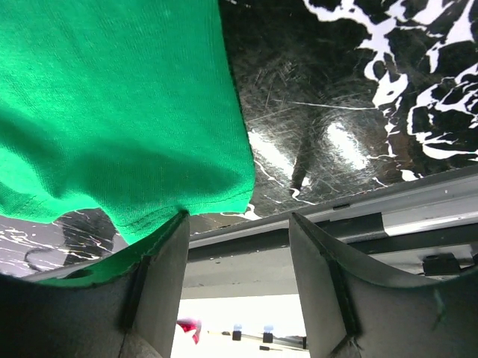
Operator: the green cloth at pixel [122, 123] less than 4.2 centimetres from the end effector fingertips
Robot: No.
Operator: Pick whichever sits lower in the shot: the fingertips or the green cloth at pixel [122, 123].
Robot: The fingertips.
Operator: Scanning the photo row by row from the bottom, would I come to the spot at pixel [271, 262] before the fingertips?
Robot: Yes.
